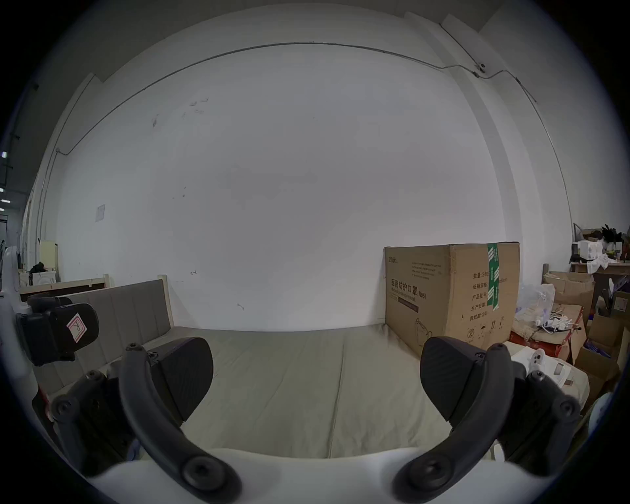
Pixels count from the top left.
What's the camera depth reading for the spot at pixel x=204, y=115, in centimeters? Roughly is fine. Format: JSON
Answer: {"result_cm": 107}
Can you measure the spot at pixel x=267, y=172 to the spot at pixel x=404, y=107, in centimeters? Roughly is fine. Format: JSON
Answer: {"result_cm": 123}
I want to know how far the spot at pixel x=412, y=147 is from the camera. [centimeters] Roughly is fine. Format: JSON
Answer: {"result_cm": 111}
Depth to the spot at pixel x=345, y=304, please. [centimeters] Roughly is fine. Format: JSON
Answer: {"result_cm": 111}
